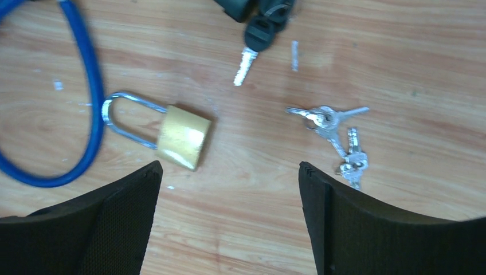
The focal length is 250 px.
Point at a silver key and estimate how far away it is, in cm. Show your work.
Location: (249, 54)
Opposite edges: (233, 83), (251, 50)
Size in pixels = sqrt((251 - 233)**2 + (83 - 50)**2) = 38 px
Physical size ~ 3.5 cm
Distance from the camera = focal length * physical size / size in pixels = 250 * 3.5 / 38 = 23.0 cm
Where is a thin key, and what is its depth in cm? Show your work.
Location: (260, 28)
Opposite edges: (236, 85), (266, 18)
Size in pixels = sqrt((266 - 236)**2 + (85 - 18)**2) = 73 px
Physical size ~ 6.4 cm
Distance from the camera = focal length * physical size / size in pixels = 250 * 6.4 / 73 = 21.9 cm
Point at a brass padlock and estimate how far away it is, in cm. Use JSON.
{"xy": [184, 128], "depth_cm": 23.8}
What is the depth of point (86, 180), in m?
0.289
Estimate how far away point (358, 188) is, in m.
0.239
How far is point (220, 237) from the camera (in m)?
0.277
